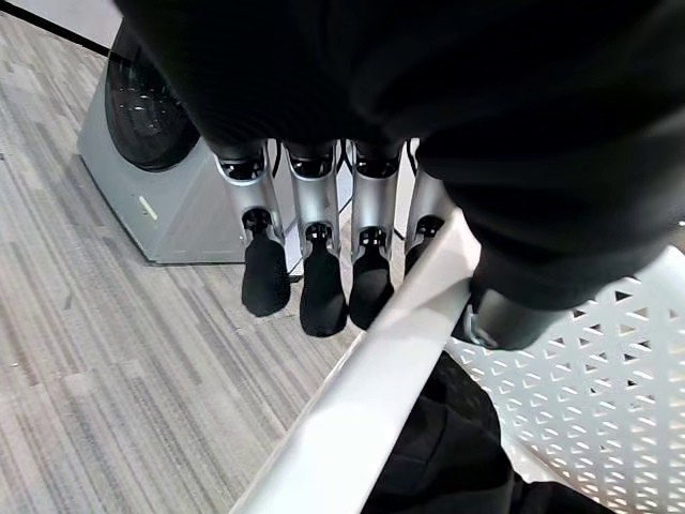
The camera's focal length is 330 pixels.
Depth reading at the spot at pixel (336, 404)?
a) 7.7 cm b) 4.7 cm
a) 7.7 cm
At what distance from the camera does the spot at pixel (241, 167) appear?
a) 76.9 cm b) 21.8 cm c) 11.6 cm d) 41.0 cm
c) 11.6 cm
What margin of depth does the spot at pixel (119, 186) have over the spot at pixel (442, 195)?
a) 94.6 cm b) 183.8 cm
a) 94.6 cm
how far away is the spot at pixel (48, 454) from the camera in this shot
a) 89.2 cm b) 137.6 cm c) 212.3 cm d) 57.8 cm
d) 57.8 cm
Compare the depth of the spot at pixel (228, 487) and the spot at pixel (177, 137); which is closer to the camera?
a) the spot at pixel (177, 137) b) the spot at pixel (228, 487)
b) the spot at pixel (228, 487)
